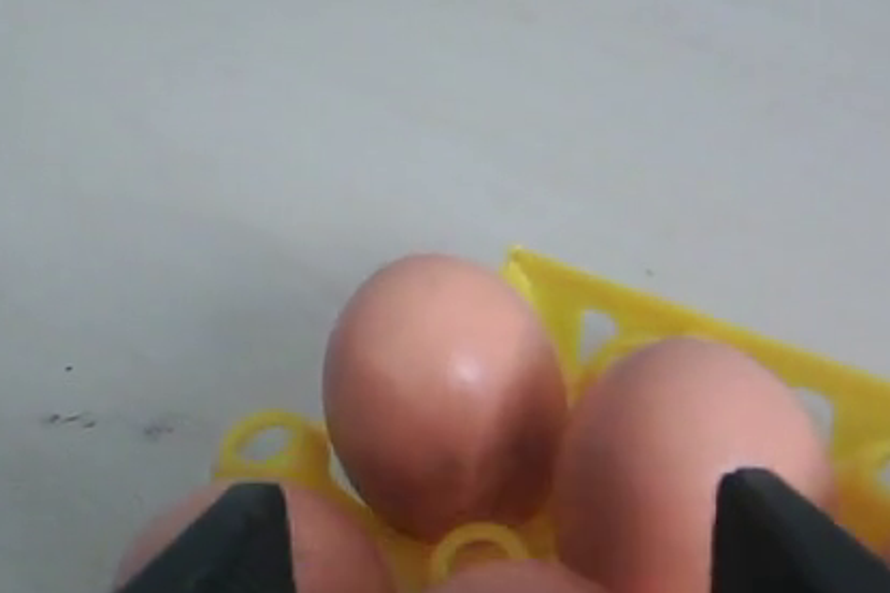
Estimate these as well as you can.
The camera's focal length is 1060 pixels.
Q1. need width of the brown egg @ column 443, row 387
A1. The brown egg @ column 443, row 387 has a width of 39 mm.

